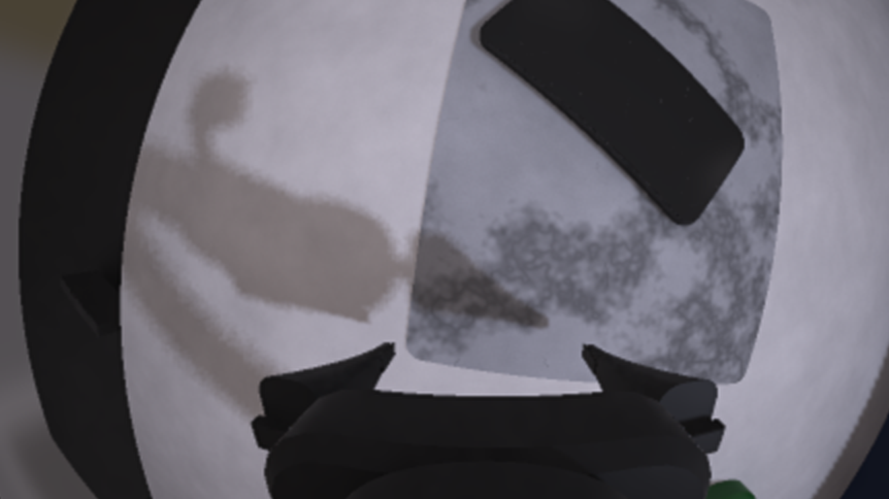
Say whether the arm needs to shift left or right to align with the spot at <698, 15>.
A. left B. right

B. right

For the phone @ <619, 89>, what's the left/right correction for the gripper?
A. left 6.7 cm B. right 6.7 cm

B. right 6.7 cm

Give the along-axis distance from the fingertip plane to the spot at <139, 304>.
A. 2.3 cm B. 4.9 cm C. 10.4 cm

A. 2.3 cm

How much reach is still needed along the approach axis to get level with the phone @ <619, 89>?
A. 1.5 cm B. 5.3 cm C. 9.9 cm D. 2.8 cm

A. 1.5 cm

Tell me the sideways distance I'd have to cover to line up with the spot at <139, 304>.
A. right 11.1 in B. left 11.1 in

B. left 11.1 in

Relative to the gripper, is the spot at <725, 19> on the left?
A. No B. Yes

A. No

